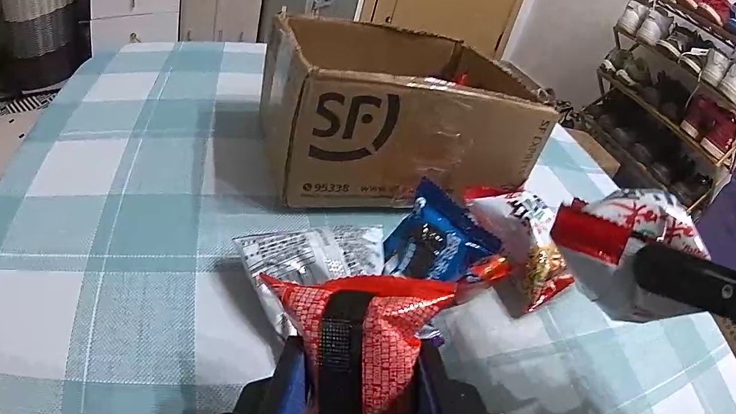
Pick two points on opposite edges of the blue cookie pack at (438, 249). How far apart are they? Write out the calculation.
Actual size ≈ 5.6 cm
Endpoints: (400, 221), (469, 271)
Size in the image = sqrt((469 - 400)^2 + (271 - 221)^2) = 85 px
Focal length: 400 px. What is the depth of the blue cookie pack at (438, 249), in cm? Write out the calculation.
Distance from the camera = focal length * actual size / size in the image = 400 * 5.6 / 85 = 26.4 cm
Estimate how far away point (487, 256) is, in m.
0.240
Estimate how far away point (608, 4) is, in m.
1.650
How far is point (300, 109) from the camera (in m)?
0.254
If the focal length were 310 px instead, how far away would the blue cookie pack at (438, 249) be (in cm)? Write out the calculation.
Distance from the camera = focal length * actual size / size in the image = 310 * 5.6 / 85 = 20.4 cm
